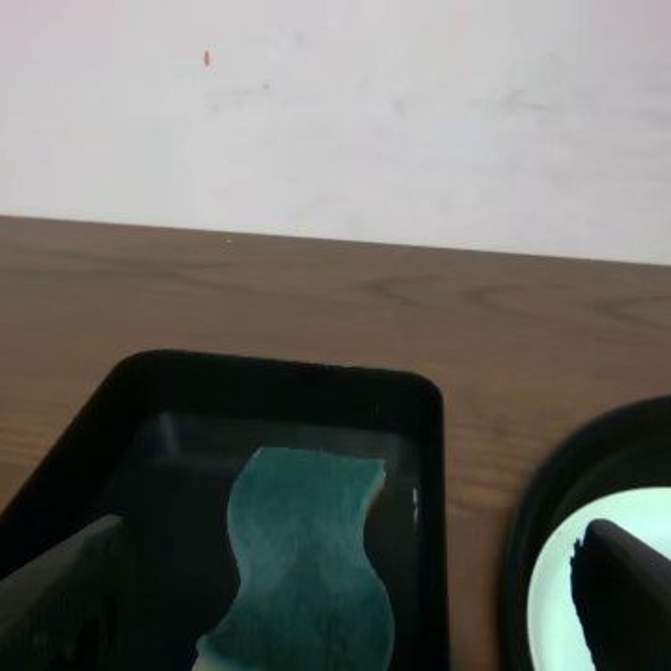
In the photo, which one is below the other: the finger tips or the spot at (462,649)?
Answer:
The spot at (462,649) appears below the finger tips in the photo.
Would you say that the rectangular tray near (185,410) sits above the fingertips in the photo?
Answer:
Yes.
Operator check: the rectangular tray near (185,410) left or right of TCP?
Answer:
Left, that's it.
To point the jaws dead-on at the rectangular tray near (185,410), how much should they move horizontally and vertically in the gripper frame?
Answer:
It's 4.2 inches left and 5.3 inches down in the gripper's frame.
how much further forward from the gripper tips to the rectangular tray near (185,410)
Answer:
9.7 inches along the approach axis.
